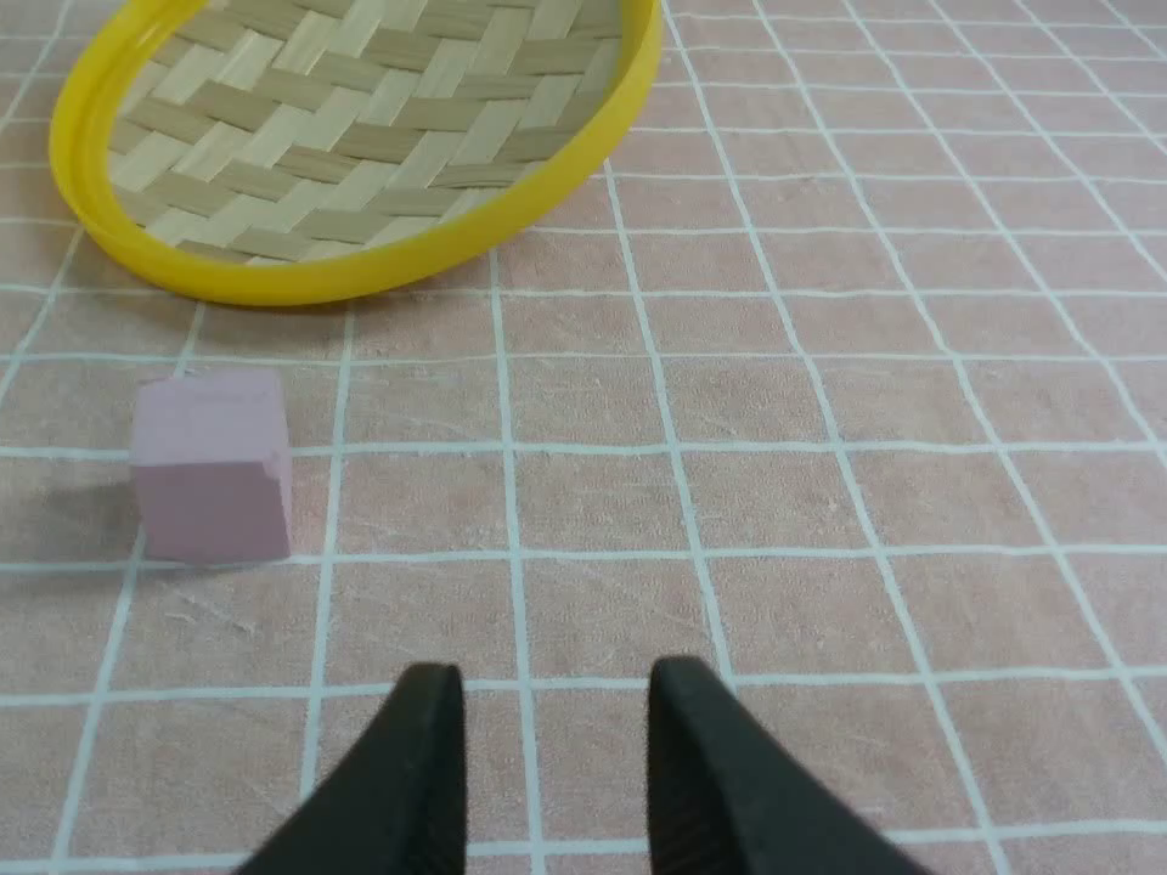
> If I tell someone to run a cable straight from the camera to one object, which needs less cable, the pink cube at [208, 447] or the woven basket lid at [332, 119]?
the pink cube
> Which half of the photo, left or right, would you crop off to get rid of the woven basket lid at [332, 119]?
left
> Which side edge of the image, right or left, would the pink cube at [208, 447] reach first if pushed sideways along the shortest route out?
left
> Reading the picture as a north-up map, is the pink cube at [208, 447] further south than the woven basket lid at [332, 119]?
yes
